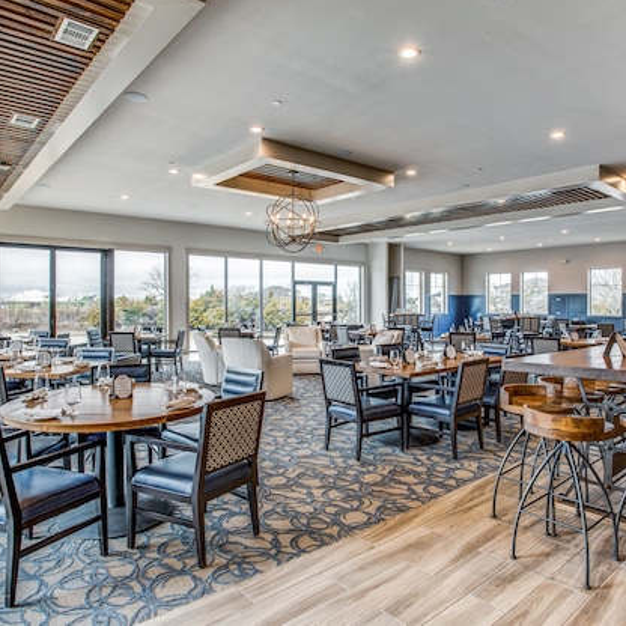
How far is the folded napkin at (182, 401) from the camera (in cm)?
320.9
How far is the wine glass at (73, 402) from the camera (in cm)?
345.7
